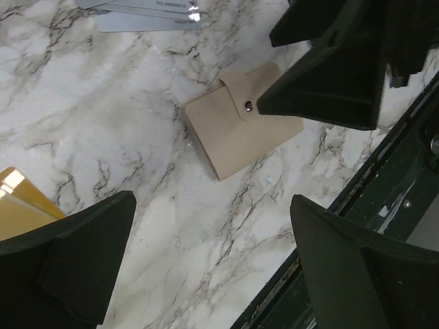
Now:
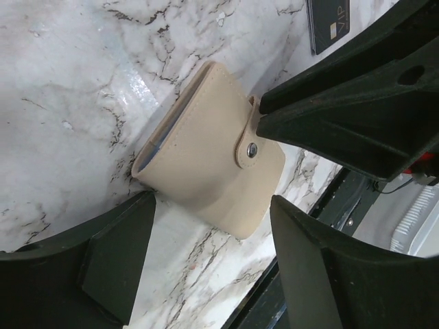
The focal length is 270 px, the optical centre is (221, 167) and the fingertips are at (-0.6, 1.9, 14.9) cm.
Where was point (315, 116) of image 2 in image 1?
[292, 89]
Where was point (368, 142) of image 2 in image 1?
[338, 99]
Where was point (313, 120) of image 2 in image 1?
[292, 93]
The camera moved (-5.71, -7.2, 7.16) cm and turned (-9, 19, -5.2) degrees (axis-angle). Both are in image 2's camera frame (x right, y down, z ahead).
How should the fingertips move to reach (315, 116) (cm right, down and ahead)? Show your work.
Same point in image 1: (292, 89)
Lens distortion: small
Corrected for the turn = (292, 89) rotated by (9, -19, 5.2) degrees = (211, 47)
Disparity in x = 211 - 315 = -104 px
Pixels from centre = 211 - 221 = -10 px
Depth = (focal length · move right - pixels from centre · move ahead) / disparity = (270 · (-5.71) - (-10) · 7.16) / (-104) = (-1541.7 - (-71.6)) / (-104) = -1470.1 / (-104) = 14.1 cm
Right of the camera = (x - centre x) · depth / focal length = (315 - 221) · 14.1 / 270 = 4.9 cm
Down from the camera = (y - centre y) · depth / focal length = (116 - 167) · 14.1 / 270 = -2.7 cm
Offset = (right, down, depth) - fingertips = (4.9, -2.7, 14.1) - (-0.6, 1.9, 14.9) = (5.5, -4.6, -0.8) cm
If I closed now, would that point be between the fingertips? no
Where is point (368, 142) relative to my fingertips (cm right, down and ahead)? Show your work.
Same point in image 1: (338, 99)
Lens distortion: small
Corrected for the turn = (338, 99) rotated by (9, -19, 5.2) degrees = (252, 66)
Disparity in x = 252 - 368 = -116 px
Pixels from centre = 252 - 221 = 31 px
Depth = (focal length · move right - pixels from centre · move ahead) / disparity = (270 · (-5.71) - 31 · 7.16) / (-116) = (-1541.7 - 221.96) / (-116) = -1763.66 / (-116) = 15.2 cm
Right of the camera = (x - centre x) · depth / focal length = (368 - 221) · 15.2 / 270 = 8.3 cm
Down from the camera = (y - centre y) · depth / focal length = (142 - 167) · 15.2 / 270 = -1.4 cm
Offset = (right, down, depth) - fingertips = (8.3, -1.4, 15.2) - (-0.6, 1.9, 14.9) = (8.9, -3.3, 0.3) cm
If I closed now, would that point be between the fingertips? no
